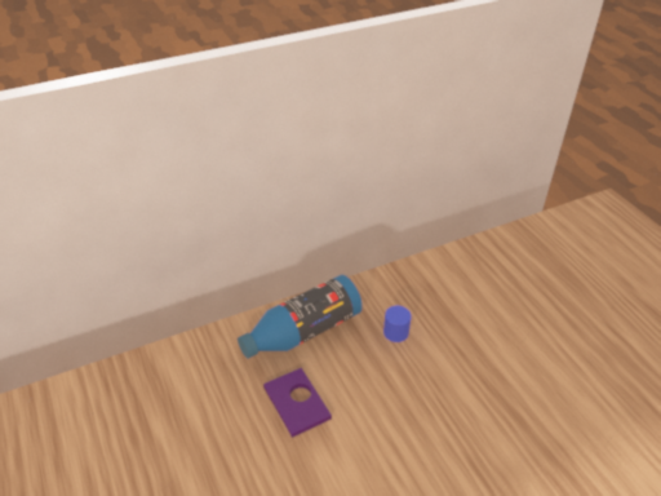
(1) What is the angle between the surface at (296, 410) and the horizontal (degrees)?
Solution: 0
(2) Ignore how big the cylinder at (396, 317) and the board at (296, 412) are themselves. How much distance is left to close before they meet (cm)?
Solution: 12.3
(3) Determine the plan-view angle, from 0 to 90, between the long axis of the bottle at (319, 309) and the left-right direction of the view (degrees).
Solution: 35
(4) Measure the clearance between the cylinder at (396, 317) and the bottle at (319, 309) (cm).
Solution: 3.2
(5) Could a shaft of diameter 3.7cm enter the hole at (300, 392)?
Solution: nope
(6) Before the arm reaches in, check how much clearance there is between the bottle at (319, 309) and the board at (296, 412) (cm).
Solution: 2.7
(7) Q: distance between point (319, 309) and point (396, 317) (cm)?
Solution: 10.1
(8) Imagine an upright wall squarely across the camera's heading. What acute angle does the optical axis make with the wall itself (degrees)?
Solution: 48
